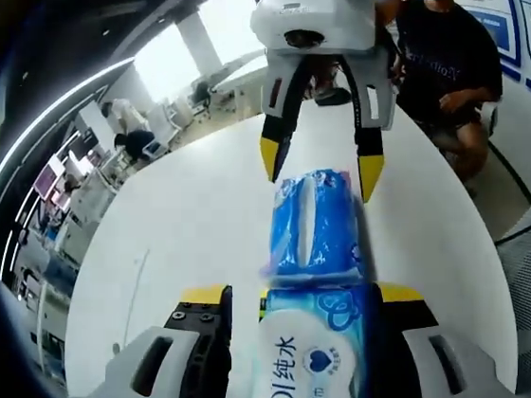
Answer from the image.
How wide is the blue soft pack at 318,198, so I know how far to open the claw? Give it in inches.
About 3 in
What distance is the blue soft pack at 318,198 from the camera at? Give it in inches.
About 8 in
